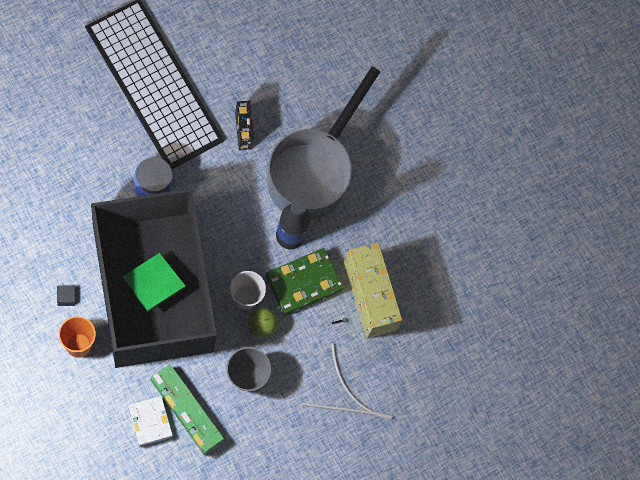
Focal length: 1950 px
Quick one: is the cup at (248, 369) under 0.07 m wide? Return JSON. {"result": false}
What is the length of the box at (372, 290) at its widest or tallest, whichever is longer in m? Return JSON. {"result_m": 0.18}
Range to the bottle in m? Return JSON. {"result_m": 3.87}
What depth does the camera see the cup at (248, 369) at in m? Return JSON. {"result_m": 3.95}
